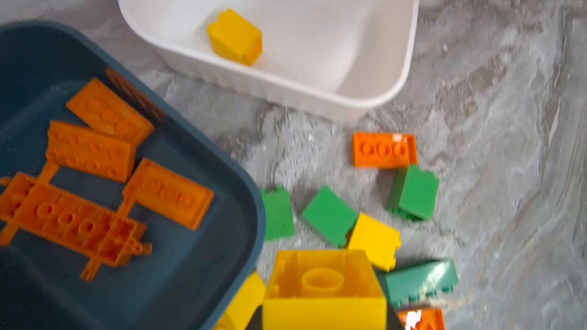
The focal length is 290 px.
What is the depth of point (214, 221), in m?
0.256
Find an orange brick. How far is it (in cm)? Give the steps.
Pixel: (381, 150)
Endpoints: (353, 150), (416, 151)
Size in pixels = sqrt((416 - 353)^2 + (151 - 150)^2) = 63 px
True size: about 6.4 cm
Depth = focal length * true size / size in pixels = 290 * 6.4 / 63 = 29.5 cm
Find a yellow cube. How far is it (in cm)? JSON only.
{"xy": [233, 35], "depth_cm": 27.0}
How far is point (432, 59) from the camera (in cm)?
34.5
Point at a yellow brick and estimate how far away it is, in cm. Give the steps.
Pixel: (376, 237)
Endpoints: (352, 231), (395, 252)
Size in pixels = sqrt((395 - 352)^2 + (252 - 231)^2) = 48 px
True size: about 4.0 cm
Depth = focal length * true size / size in pixels = 290 * 4.0 / 48 = 24.2 cm
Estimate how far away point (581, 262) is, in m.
0.309
